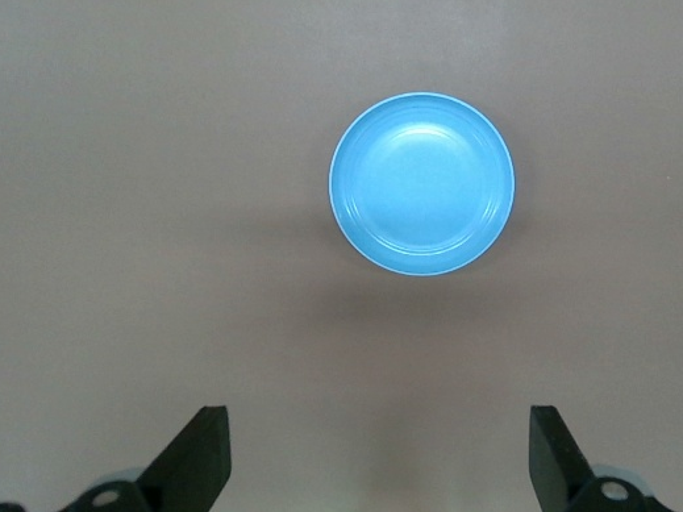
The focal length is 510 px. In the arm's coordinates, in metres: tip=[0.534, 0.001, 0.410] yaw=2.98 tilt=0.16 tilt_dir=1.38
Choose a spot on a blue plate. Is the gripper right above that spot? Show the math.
Blue plate: pixel (423, 173)
Going straight down, the gripper lands at: (405, 188)
Error right in the picture ≈ 0.020 m
Error up in the picture ≈ 0.016 m
Picture right, in the arm's axes = (cos(yaw), sin(yaw)) = (cos(2.98), sin(2.98)) = (-0.987, 0.161)
Picture up, in the arm's axes = (-sin(yaw), cos(yaw)) = (-0.161, -0.987)
Move = error right × picture right + error up × picture up = 0.020 × (-0.987, 0.161) + 0.016 × (-0.161, -0.987) = (-0.022, -0.013) m
Target = tip + move = (0.534, 0.001) + (-0.022, -0.013) = (0.512, -0.012) m
Length of the move = √((-0.022)² + (-0.013)²) = 0.026 m
Lined up (within 0.02 m)? 0.026 ≥ 0.02, so no
